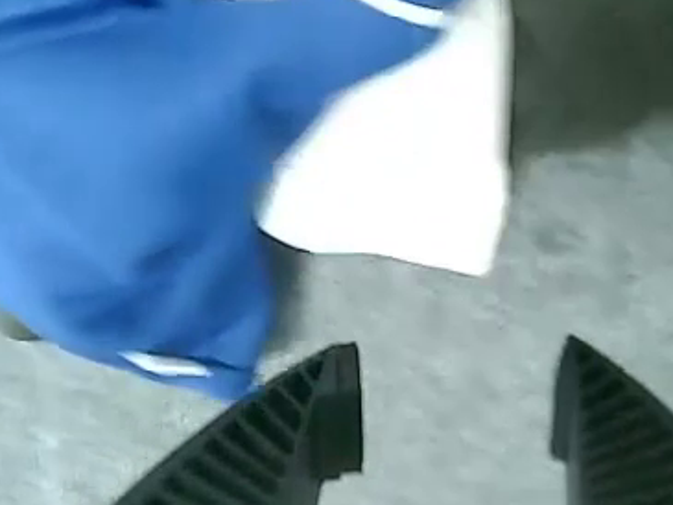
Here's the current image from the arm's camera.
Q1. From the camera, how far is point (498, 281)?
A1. ~20.9 centimeters

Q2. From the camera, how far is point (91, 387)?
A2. ~24.1 centimeters

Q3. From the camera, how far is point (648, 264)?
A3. ~20.3 centimeters

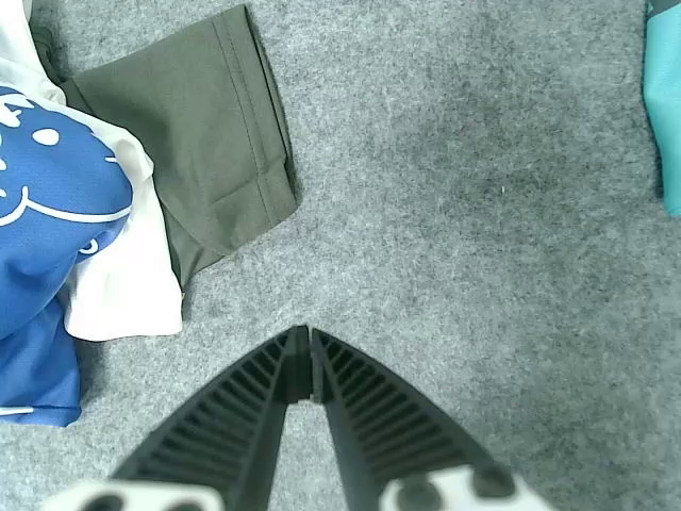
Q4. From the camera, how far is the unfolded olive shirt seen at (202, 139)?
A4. ~22.5 centimeters

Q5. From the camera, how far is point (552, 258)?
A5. ~23.0 centimeters

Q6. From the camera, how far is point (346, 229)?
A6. ~23.1 centimeters

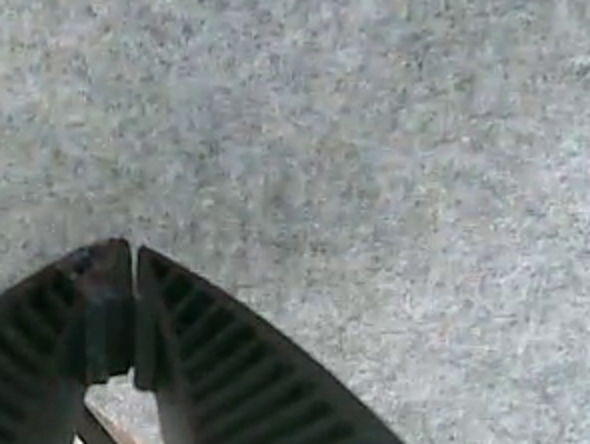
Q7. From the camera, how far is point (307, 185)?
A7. ~23.4 centimeters

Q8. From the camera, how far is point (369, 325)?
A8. ~25.6 centimeters

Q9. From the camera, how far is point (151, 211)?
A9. ~23.3 centimeters

